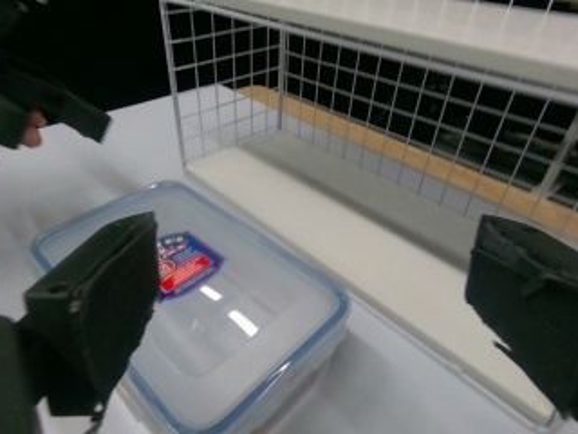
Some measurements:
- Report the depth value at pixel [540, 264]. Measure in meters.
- 0.074 meters
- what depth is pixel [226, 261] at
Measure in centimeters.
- 24.8 centimeters
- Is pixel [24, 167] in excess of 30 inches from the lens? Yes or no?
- No
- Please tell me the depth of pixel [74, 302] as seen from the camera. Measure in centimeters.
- 6.0 centimeters
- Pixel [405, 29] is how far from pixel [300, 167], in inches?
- 10.0 inches
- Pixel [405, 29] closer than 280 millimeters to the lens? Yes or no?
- Yes
